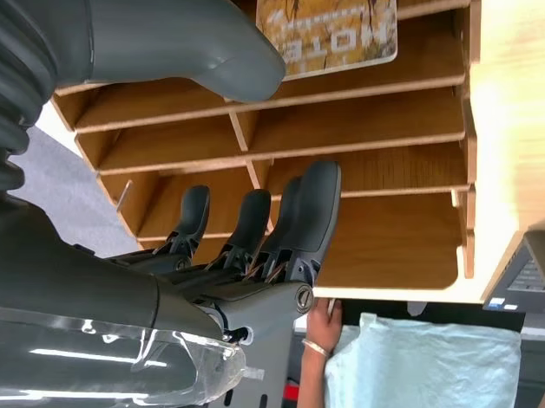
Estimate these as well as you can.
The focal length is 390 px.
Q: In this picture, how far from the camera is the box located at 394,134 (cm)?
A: 16.2 cm.
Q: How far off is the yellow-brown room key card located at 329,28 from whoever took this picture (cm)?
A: 13.5 cm.
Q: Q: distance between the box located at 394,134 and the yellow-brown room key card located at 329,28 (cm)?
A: 5.3 cm.
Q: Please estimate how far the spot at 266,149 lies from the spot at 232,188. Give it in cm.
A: 7.0 cm.
